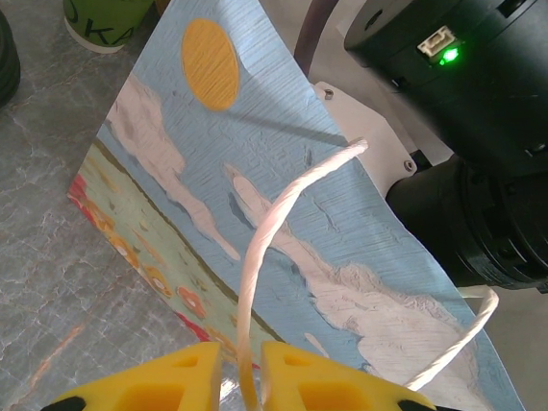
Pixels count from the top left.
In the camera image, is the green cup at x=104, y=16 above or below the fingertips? above
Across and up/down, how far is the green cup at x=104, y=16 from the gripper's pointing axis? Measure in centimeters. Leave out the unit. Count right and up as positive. [-12, 9]
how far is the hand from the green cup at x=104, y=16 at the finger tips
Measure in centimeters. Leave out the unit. 33
